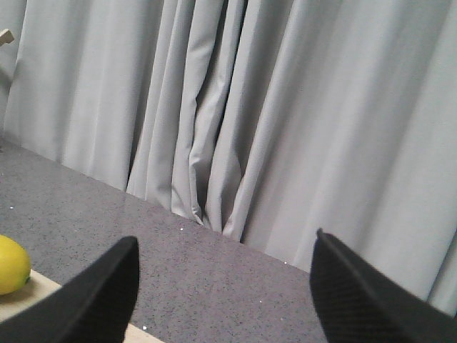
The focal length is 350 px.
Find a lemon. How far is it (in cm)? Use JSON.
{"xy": [15, 260], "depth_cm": 39.2}
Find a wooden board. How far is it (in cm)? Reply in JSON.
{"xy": [40, 286], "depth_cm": 43.5}
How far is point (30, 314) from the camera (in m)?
0.07
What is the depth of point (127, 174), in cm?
80.3
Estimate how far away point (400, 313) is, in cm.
7.0
